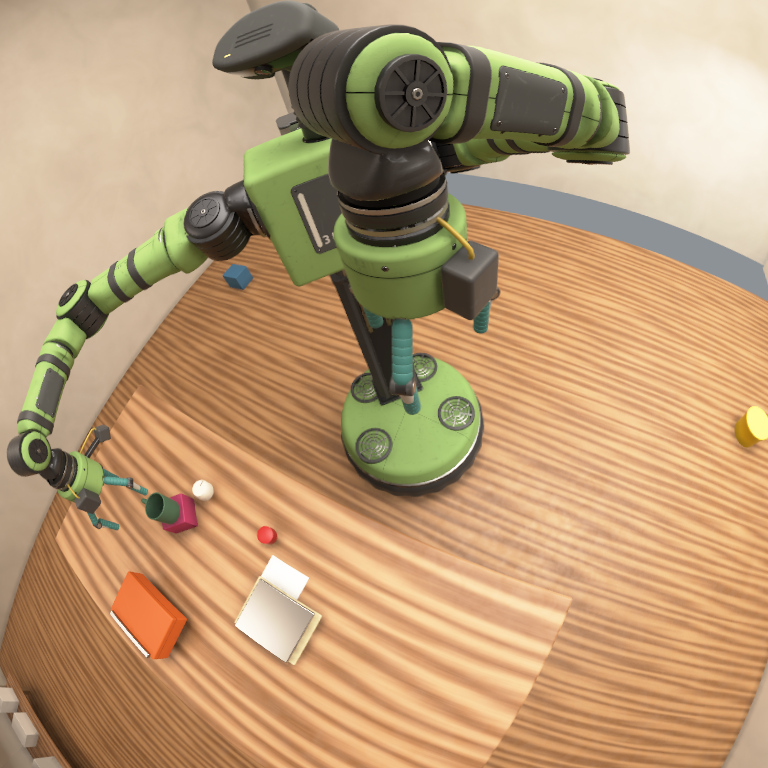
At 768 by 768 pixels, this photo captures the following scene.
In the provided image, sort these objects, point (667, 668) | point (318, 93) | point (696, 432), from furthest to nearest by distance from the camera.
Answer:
point (696, 432) → point (667, 668) → point (318, 93)

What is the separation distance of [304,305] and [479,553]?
1.619 metres

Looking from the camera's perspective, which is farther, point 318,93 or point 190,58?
point 190,58

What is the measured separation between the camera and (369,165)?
0.153 m

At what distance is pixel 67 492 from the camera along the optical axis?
414mm

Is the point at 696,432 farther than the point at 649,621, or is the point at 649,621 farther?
the point at 696,432

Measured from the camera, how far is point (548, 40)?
1364 millimetres

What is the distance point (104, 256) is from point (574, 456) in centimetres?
282.5

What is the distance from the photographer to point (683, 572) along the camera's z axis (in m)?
1.006

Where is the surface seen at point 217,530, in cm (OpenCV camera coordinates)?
(-36.0, 31.7, 69.8)

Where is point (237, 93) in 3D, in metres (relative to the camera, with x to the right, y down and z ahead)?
(-1.141, -2.262, 2.080)

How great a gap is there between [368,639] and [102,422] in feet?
7.869

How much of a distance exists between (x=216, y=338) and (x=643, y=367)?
2.412m

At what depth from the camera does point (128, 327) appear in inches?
83.03

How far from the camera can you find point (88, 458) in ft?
1.534

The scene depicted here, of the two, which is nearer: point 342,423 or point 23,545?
point 342,423

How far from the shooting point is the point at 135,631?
0.525m

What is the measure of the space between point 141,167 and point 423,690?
2839 mm

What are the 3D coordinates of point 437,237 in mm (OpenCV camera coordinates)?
(29, -81, 191)

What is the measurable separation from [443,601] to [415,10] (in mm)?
2965

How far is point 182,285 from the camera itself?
242.3 cm

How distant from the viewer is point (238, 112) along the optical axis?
218.3 cm

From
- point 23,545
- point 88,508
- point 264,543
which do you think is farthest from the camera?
point 23,545
